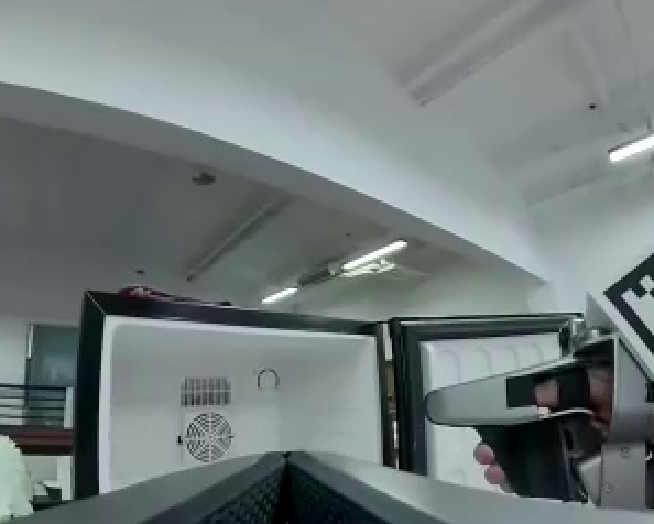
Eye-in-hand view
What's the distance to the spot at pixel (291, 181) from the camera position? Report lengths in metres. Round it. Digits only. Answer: 1.8
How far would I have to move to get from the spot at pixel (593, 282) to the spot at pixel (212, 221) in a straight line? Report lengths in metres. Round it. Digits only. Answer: 4.7
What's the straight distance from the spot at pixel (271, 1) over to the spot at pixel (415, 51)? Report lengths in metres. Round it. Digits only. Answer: 1.2
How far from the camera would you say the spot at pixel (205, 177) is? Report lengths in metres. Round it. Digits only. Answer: 2.9
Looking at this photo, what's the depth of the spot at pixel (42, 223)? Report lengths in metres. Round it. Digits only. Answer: 2.9
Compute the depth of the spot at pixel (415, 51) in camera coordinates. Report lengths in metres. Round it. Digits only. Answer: 2.6
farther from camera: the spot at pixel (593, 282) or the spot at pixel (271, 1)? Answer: spot at pixel (593, 282)
